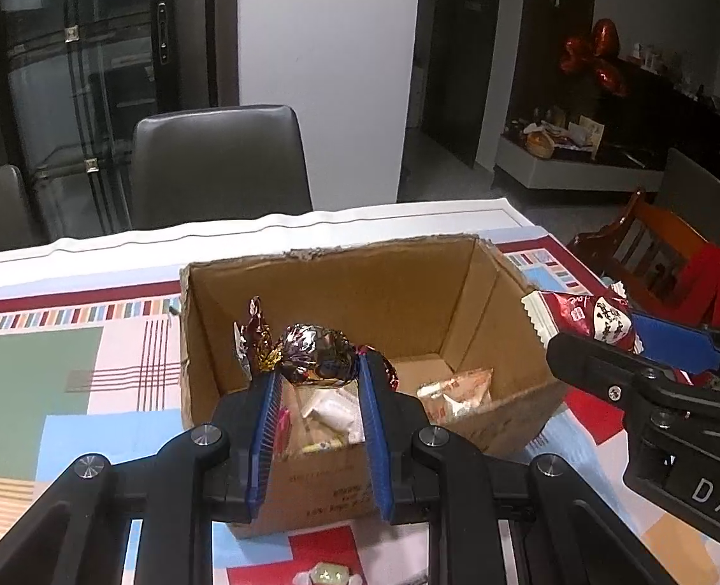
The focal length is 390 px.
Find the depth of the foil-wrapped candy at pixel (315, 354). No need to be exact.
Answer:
Somewhere near 11 cm.
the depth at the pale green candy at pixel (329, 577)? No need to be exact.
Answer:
Maybe 22 cm.
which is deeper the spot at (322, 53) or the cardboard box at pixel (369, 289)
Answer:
It would be the spot at (322, 53).
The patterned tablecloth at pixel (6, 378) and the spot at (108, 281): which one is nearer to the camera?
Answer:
The patterned tablecloth at pixel (6, 378) is closest.
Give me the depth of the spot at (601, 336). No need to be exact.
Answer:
Looks like 13 cm.
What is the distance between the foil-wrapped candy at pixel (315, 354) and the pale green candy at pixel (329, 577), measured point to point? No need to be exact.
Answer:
It's about 22 cm.
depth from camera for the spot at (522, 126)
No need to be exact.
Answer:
Close to 214 cm.
